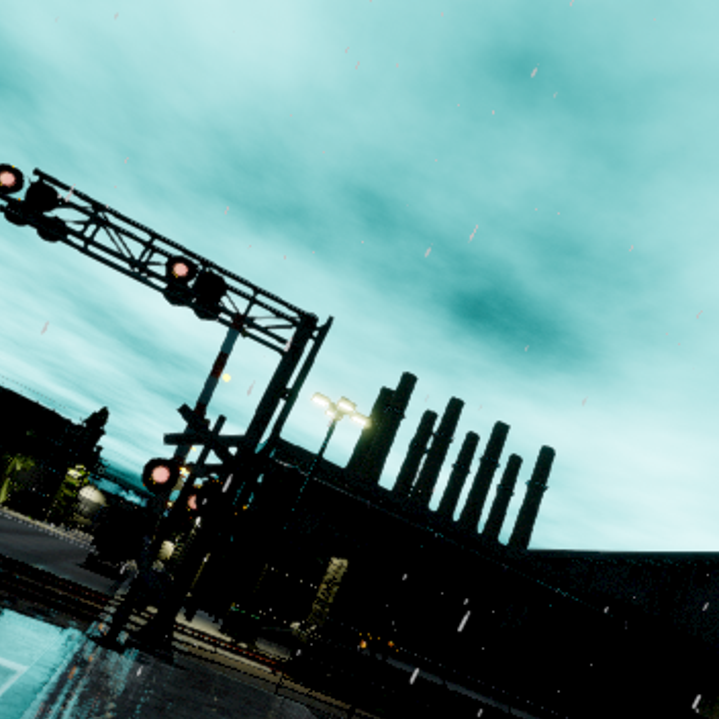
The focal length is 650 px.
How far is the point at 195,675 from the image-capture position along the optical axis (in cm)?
1350

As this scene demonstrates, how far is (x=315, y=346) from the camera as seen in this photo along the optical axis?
17.0m

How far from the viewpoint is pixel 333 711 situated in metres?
15.9

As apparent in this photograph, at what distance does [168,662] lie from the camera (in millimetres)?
13715

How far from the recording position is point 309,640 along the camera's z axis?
68.2ft

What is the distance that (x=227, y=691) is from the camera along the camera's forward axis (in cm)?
1310

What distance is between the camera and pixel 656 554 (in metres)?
47.0

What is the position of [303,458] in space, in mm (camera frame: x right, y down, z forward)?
(-3285, 6251, 39518)

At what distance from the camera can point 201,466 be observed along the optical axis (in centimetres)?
1411

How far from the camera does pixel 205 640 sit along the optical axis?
66.0 ft

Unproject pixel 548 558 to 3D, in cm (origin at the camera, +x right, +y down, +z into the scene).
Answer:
(1831, 1945, 6052)

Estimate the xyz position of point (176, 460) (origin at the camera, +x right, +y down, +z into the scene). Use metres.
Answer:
(-3.85, 2.24, 14.02)
